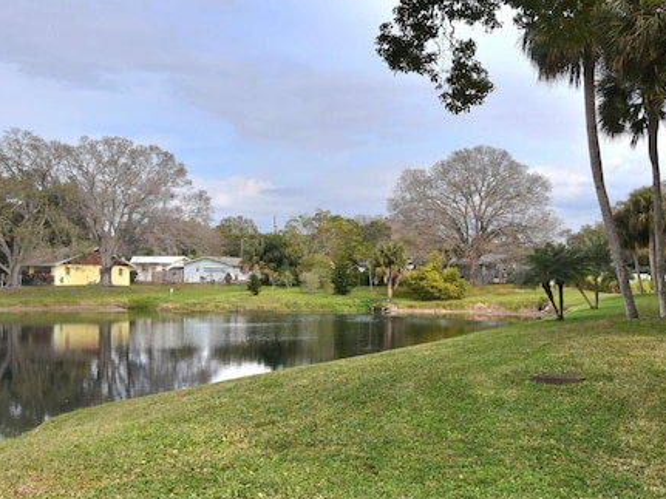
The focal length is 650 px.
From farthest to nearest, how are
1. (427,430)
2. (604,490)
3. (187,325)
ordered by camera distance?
(187,325), (427,430), (604,490)

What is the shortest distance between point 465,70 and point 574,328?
38.3 feet

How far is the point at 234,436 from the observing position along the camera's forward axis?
7.97m

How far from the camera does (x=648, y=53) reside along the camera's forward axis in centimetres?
1651

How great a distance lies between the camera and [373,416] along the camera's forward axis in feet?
27.9

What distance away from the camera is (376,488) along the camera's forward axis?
217 inches

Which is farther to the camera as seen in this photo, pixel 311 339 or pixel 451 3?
pixel 311 339

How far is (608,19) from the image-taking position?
16341 millimetres

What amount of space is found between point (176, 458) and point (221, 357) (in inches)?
716

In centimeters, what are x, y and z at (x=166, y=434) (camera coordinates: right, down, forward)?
(-215, 240, 836)

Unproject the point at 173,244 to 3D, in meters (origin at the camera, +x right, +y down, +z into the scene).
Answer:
(-14.97, -0.40, 61.50)

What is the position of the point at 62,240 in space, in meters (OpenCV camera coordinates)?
(-25.47, -0.84, 61.74)

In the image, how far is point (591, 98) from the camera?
18217 mm

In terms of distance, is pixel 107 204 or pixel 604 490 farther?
pixel 107 204

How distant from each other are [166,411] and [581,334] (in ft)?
32.8

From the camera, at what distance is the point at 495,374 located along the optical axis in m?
10.8

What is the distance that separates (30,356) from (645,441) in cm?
2482

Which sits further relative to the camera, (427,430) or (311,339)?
(311,339)

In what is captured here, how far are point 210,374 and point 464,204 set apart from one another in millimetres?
43258

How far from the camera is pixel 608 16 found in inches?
640

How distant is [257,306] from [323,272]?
11.1 metres

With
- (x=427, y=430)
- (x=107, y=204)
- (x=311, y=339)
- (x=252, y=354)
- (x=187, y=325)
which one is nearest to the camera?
(x=427, y=430)

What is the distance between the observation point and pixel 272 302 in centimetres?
5258
